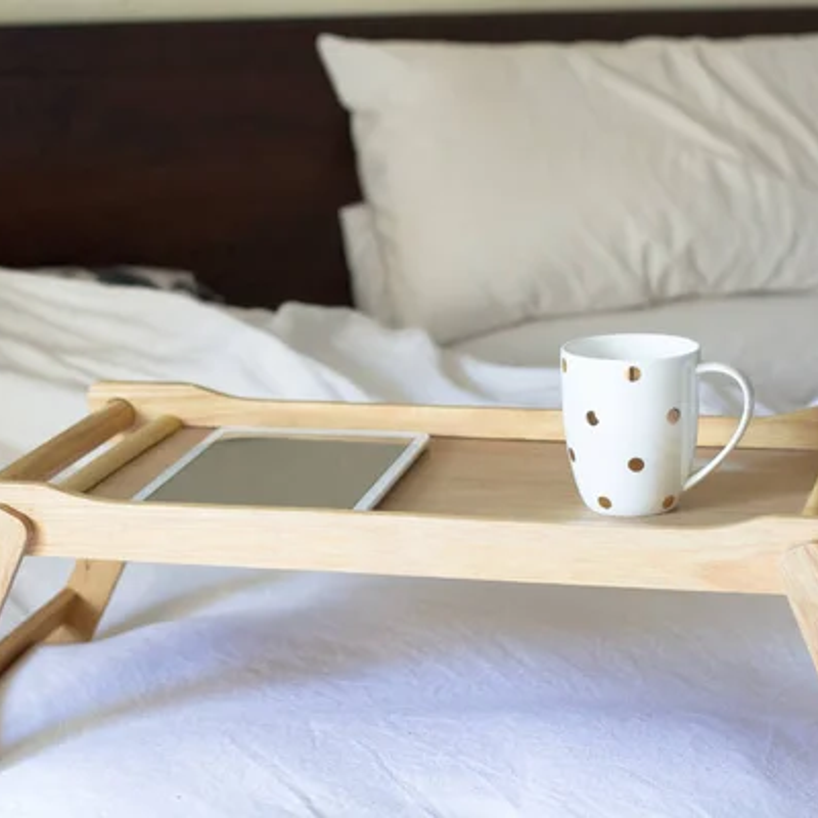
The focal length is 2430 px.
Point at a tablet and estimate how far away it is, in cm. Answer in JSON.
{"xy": [289, 469], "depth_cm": 148.1}
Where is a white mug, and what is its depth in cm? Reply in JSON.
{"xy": [637, 420], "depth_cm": 137.9}
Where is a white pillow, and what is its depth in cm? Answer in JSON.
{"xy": [669, 174], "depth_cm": 225.4}
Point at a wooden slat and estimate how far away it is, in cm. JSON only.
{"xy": [424, 538], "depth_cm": 132.5}
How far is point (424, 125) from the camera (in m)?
2.288
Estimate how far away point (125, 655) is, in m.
1.547
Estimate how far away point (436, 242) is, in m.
2.257
